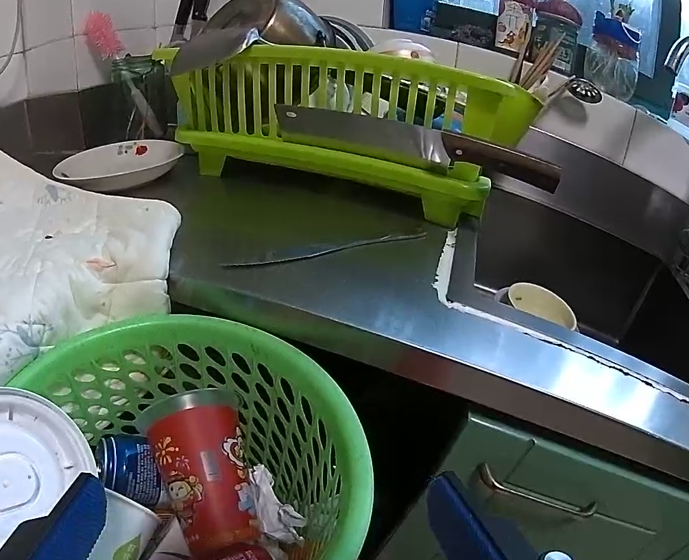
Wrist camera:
Along the optical axis, what's the offset from the surface at [239, 383] to the surface at [576, 235], in centimeters? No need to be exact.

32

Along the optical axis, what's the offset from the surface at [147, 545] to the surface at [264, 36], in centimeters? No need to be exact.

17

Along the optical axis, what's the offset from the surface at [245, 502] to the surface at [321, 69], in centimeters? No need to be exact.

15

What's the distance to the surface at [315, 142] from the camera position, in centimeters? No need to be exact.

45

How much distance lies between the surface at [147, 545] and the surface at [264, 36], point to point, in centimeters? No need to be exact.

51

